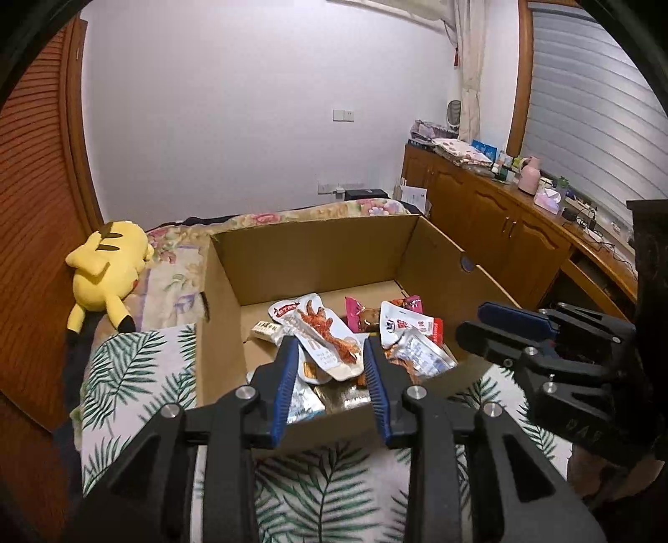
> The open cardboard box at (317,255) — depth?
~0.352 m
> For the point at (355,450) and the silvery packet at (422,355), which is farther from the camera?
the silvery packet at (422,355)
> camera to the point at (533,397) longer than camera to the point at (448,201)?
no
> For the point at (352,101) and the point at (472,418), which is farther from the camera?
the point at (352,101)
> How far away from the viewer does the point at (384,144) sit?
~1.881 m
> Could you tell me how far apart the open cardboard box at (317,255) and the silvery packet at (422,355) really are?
~0.191 m
